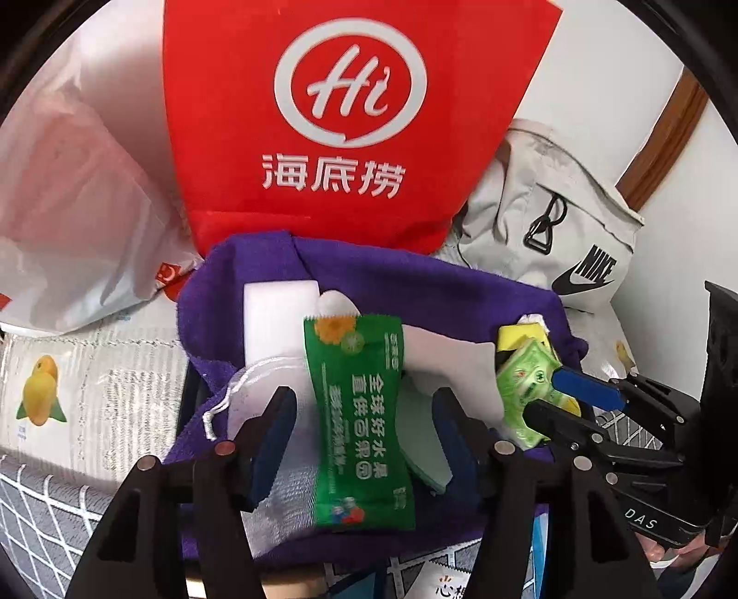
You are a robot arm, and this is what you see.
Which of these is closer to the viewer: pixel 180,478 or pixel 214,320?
pixel 180,478
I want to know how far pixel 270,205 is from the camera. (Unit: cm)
18.6
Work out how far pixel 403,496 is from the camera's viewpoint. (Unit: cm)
13.2
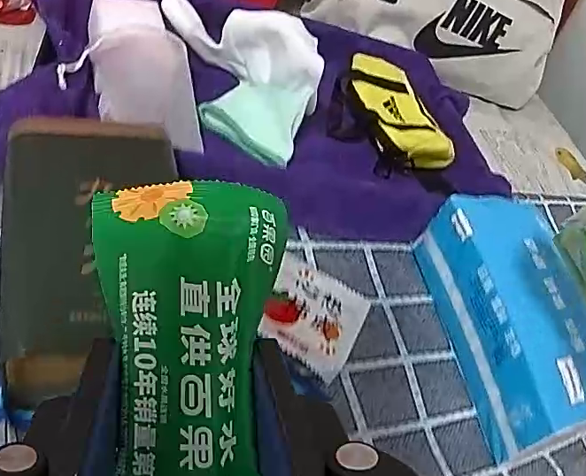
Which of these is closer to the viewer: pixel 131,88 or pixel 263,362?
pixel 263,362
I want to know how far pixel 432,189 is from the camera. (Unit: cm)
40.7
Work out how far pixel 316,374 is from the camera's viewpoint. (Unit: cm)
27.4
